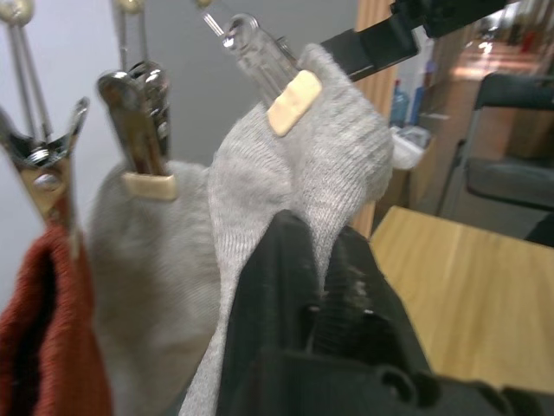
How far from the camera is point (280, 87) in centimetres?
12.0

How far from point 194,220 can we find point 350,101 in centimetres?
8.8

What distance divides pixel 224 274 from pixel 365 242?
5.8 centimetres

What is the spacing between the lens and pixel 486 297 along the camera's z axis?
0.350m

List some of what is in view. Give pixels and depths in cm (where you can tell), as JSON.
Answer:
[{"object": "clip", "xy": [259, 57]}, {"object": "grey sock", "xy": [303, 183], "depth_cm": 9.0}]

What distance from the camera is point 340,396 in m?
0.043

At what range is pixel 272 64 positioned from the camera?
0.124 meters

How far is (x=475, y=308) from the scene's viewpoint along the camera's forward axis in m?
0.340

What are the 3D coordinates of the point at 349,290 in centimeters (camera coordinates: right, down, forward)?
(1.4, 1.6, 6.6)

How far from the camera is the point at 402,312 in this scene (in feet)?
0.221

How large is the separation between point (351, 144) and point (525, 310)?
1.142 ft

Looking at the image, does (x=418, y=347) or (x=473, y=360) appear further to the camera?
(x=473, y=360)

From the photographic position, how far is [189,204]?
5.95 inches

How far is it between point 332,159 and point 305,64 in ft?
0.161

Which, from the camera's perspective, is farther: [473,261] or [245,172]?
[473,261]

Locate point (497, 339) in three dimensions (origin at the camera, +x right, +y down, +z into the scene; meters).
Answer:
(0.202, 0.119, 0.306)

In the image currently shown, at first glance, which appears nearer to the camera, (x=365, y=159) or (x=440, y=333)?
(x=365, y=159)

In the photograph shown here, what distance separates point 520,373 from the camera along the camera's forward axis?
275 millimetres
